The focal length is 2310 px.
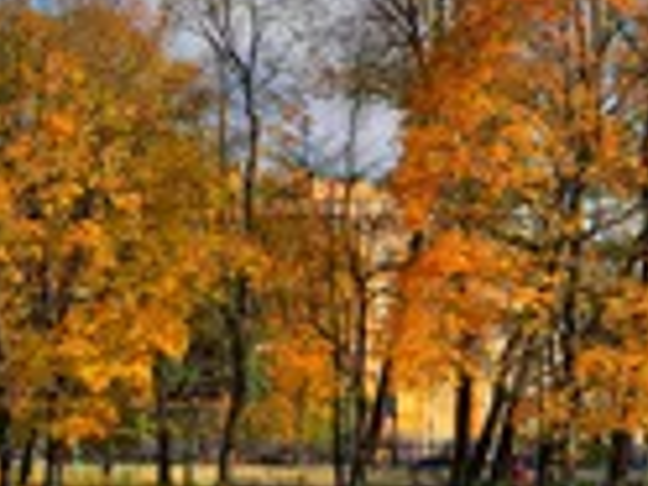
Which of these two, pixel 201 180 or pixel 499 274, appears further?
pixel 201 180

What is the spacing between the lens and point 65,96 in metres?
50.0

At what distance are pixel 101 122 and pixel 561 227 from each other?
11.3m

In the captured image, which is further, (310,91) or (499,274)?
(310,91)

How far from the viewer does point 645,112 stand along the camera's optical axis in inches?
1797

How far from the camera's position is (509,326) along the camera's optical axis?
45.0m

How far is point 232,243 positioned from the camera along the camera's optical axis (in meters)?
50.8

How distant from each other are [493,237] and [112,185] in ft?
29.4

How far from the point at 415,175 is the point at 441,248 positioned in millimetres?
1755

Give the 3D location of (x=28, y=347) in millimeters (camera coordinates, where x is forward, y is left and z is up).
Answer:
(48594, 6119, -2173)

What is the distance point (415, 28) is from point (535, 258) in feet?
26.1

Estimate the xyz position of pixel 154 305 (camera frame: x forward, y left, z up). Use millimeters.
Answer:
(49178, 3568, -1324)

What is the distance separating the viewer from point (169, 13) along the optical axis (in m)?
53.9

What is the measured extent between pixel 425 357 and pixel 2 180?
1074 centimetres

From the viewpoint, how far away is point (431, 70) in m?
45.9

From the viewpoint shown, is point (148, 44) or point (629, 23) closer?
point (629, 23)

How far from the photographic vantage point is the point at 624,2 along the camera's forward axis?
43.2m

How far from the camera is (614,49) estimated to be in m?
45.5

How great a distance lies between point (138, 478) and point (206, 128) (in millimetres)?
17570

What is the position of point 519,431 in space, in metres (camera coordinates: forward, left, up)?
(49.79, -4.24, -4.07)

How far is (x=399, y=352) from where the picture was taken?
43.9m
